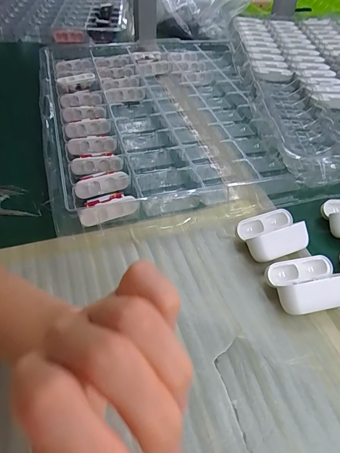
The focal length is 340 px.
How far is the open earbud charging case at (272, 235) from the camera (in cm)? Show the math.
Edge pixels: (243, 241), (304, 221)
Real size ≈ 6.7 cm
Size in pixels = sqrt((304 - 243)^2 + (241 - 221)^2) = 64 px
Depth = focal length * real size / size in pixels = 340 * 6.7 / 64 = 35.6 cm
